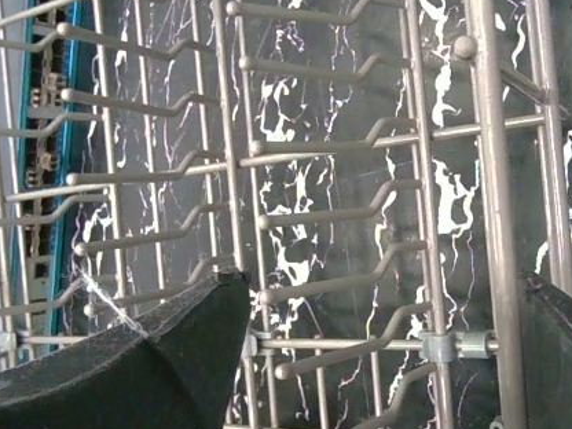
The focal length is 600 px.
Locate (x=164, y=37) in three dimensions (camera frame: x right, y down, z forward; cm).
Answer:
(-8.4, -12.7, 45.2)

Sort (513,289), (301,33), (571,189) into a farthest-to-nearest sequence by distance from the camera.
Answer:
(301,33) > (571,189) > (513,289)

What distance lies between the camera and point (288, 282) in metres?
0.369

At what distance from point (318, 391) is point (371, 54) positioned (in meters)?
0.194

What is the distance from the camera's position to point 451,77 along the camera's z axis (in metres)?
0.275

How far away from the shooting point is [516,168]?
0.252 m

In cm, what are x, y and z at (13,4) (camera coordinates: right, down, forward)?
(-21.4, -16.9, 52.6)

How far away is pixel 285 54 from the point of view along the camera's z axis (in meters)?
0.359

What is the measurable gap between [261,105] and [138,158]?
0.489 ft

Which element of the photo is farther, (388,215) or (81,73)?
(81,73)

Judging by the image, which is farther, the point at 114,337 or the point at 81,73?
the point at 81,73

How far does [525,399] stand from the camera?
4.68 inches

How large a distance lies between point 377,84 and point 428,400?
165mm

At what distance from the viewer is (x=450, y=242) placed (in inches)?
11.09

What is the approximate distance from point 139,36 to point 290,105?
0.515 feet

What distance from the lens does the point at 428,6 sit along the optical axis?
0.928 ft

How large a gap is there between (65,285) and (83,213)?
0.076 meters

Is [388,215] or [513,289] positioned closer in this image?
[513,289]

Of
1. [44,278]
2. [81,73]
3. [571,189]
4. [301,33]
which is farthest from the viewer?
[44,278]

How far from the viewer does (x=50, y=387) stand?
0.263ft

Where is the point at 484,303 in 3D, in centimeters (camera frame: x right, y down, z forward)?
(9.3, 4.2, 26.8)

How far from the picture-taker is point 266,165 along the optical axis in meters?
0.377

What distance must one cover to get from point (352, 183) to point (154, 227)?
0.195 meters
